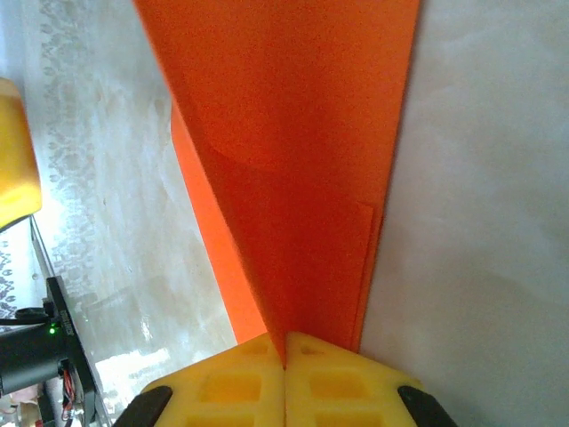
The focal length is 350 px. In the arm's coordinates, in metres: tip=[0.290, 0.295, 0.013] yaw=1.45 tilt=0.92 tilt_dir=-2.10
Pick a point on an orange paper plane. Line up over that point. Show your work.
Orange paper plane: pixel (293, 134)
Going straight down, the gripper lands at: (300, 343)
Error right in the image ≈ 0.001 m
Error up in the image ≈ 0.056 m
Image right, in the arm's axes = (cos(yaw), sin(yaw)) = (cos(1.45), sin(1.45)) = (0.121, 0.993)
Image up, in the arm's axes = (-sin(yaw), cos(yaw)) = (-0.993, 0.121)
Move = error right × image right + error up × image up = 0.001 × (0.121, 0.993) + 0.056 × (-0.993, 0.121) = (-0.055, 0.008) m
New position = tip + move = (0.290, 0.295) + (-0.055, 0.008) = (0.235, 0.303) m
Length of the move = √((-0.055)² + 0.008²) = 0.056 m
Lined up before moving (within 0.02 m)? 0.056 ≥ 0.02, so no
